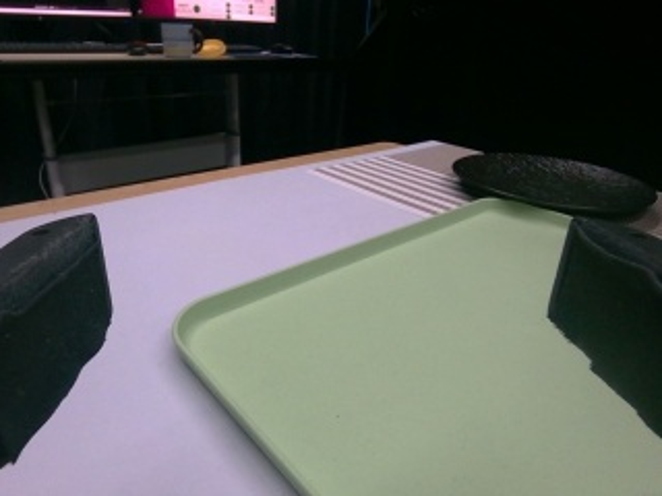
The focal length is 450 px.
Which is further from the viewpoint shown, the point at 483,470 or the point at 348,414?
the point at 348,414

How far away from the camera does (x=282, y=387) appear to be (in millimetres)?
229

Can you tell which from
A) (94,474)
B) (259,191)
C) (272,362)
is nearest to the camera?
(94,474)

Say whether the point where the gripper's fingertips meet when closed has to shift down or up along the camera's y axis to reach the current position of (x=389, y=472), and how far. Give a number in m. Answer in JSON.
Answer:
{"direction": "down", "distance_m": 0.092}

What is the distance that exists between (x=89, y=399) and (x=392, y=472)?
0.481ft

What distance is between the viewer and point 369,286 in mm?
325

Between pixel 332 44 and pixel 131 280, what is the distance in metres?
1.941

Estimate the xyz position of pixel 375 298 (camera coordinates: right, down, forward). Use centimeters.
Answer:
(3.0, 3.5, 31.2)

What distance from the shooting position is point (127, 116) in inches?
66.22

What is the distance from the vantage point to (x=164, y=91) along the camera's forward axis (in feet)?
5.669

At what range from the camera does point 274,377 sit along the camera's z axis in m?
0.235

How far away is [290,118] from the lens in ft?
6.655

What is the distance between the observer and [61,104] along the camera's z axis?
1.475 m

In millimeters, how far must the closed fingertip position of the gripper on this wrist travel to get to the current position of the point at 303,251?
266

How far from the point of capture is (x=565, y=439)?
212 millimetres

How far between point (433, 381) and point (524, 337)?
0.253ft

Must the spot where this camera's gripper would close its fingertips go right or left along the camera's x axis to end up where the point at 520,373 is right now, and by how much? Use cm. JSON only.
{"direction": "right", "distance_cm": 10.1}

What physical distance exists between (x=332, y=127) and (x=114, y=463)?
210.3 centimetres

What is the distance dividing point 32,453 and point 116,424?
0.114 feet

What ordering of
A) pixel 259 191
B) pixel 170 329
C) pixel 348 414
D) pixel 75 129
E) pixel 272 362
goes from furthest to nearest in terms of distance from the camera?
pixel 75 129 > pixel 259 191 > pixel 170 329 > pixel 272 362 > pixel 348 414

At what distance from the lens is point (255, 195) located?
0.492 m

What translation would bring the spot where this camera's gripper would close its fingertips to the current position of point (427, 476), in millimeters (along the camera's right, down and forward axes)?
(38, 93, 77)

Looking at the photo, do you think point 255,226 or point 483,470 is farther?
point 255,226

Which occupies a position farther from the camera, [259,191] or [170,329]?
[259,191]

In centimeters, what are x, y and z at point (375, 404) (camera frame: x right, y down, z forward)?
(2.2, 7.7, 22.3)

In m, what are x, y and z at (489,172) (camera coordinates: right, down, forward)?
(0.194, -0.093, 0.570)

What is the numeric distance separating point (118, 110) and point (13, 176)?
1.460 ft
